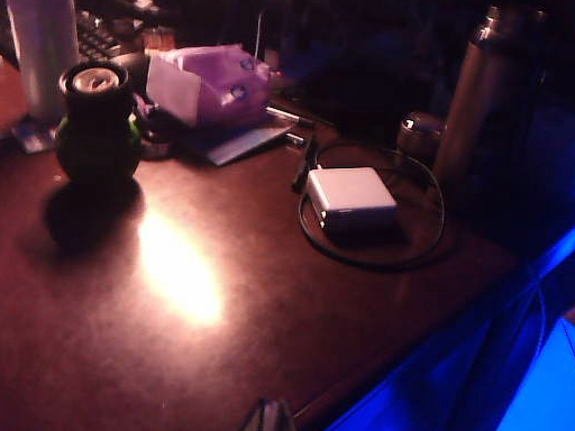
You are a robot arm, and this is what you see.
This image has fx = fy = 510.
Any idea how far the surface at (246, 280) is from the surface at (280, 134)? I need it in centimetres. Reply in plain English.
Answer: distance from the surface at (246, 280) to the surface at (280, 134) is roughly 27.6 cm
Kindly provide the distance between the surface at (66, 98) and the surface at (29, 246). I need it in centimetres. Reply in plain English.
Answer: The actual distance between the surface at (66, 98) and the surface at (29, 246) is close to 13.8 cm.
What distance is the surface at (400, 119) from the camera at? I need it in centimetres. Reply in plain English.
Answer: The distance between the lens and the surface at (400, 119) is 72.7 cm.
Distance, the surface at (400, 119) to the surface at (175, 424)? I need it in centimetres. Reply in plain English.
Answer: The surface at (400, 119) and the surface at (175, 424) sit about 53.4 cm from each other.
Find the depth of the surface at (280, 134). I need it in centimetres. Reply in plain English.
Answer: The camera is separated from the surface at (280, 134) by 66.9 cm.
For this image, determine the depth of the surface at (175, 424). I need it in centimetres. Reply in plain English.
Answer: The distance between the lens and the surface at (175, 424) is 33.0 cm.
